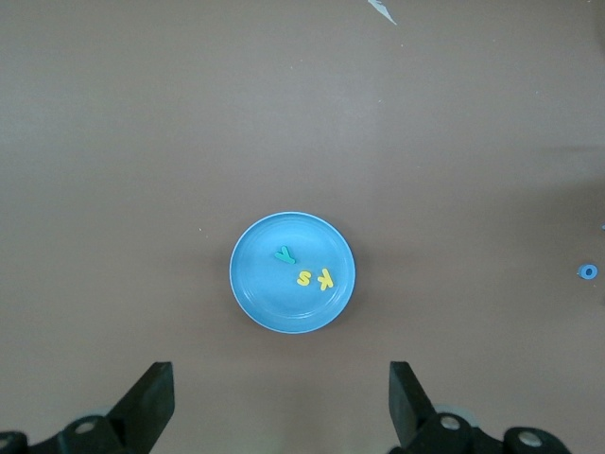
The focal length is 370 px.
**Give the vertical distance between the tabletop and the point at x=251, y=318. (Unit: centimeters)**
2.5

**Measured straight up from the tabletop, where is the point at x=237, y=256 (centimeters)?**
1.7

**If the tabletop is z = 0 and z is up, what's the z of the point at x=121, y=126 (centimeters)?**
0.0

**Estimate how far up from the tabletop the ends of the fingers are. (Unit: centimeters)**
43.0

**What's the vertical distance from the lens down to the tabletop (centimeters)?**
58.2

